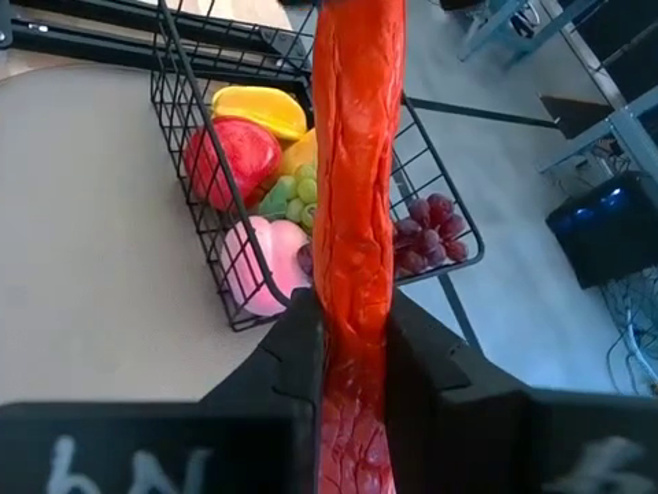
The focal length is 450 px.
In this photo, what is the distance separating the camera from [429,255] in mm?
334

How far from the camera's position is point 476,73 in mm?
3205

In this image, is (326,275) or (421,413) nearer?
(421,413)

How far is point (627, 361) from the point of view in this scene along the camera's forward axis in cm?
249.4

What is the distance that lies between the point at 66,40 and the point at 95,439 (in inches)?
17.80

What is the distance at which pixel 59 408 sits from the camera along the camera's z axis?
0.033m

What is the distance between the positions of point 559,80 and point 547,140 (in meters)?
1.154

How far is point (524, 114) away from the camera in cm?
330.9

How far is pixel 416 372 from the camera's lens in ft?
0.229

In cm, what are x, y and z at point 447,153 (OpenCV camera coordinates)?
(63.4, -50.8, 245.3)

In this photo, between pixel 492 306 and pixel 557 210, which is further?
pixel 557 210

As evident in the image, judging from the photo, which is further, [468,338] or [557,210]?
[557,210]

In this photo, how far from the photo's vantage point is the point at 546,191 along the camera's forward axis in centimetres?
292.4

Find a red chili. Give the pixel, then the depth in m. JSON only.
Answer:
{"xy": [358, 206], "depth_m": 0.088}

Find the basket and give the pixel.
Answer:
[195,83]

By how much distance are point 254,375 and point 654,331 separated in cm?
333.8

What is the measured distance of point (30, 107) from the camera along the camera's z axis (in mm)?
345

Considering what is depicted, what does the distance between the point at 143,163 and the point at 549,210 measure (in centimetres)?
287.0

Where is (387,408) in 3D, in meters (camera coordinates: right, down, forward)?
(0.010, 0.027, 0.076)
